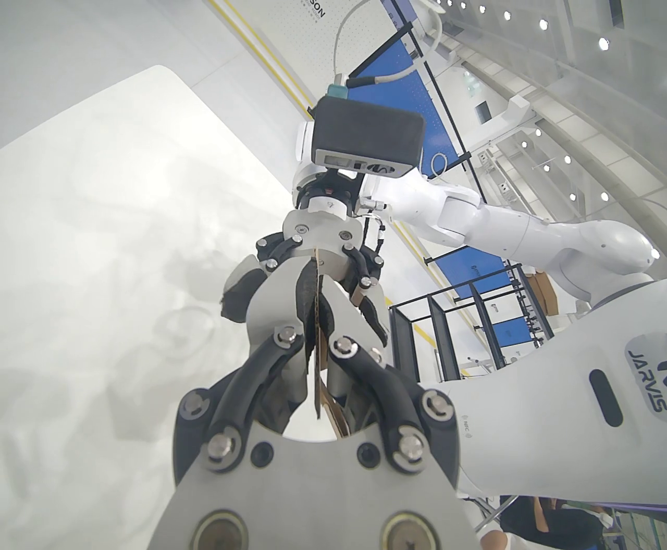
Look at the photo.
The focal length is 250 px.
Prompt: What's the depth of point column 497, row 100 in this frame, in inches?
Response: about 175.1 inches

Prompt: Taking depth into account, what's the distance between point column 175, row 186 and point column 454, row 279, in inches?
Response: about 164.0 inches

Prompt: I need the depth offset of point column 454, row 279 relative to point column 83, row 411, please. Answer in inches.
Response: about 142.4 inches

